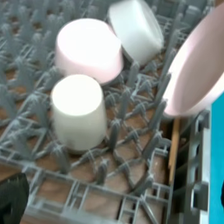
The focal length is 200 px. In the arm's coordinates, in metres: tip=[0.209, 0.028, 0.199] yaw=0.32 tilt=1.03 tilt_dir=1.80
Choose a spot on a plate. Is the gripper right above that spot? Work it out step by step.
Plate: pixel (207, 62)
Going straight down, the gripper lands at: (102, 220)
Error right in the picture: about 0.145 m
Error up in the picture: about 0.218 m
Picture right, in the arm's axes = (cos(yaw), sin(yaw)) = (cos(0.32), sin(0.32)) = (0.949, 0.315)
Picture up, in the arm's axes = (-sin(yaw), cos(yaw)) = (-0.315, 0.949)
Move = error right * picture right + error up * picture up = 0.145 * (0.949, 0.315) + 0.218 * (-0.315, 0.949) = (0.069, 0.253) m
New position = tip + move = (0.209, 0.028) + (0.069, 0.253) = (0.278, 0.281) m
Length of the move = sqrt(0.069^2 + 0.253^2) = 0.262 m
Lined up (within 0.02 m)? 0.262 >= 0.02, so no
